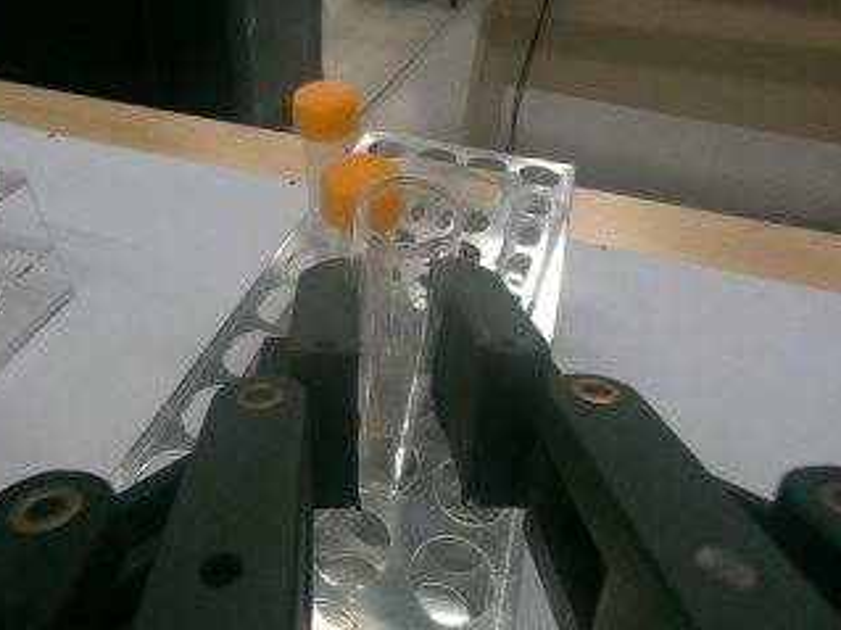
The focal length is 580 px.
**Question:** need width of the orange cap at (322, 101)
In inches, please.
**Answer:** 0.8 in.

